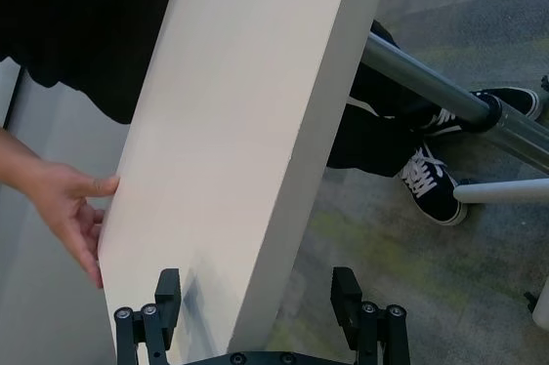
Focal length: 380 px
The real width of the sneaker @ column 426, row 178 is roughly 9.4 centimeters.
Between the grey metal pole @ column 515, row 134 and the sneaker @ column 426, row 178, the greater distance from the camera belongs to the sneaker.
The actual length of the sneaker @ column 426, row 178 is close to 18.1 centimeters.
The distance of the sneaker @ column 426, row 178 from the grey metal pole @ column 515, row 134 is about 46.1 centimeters.
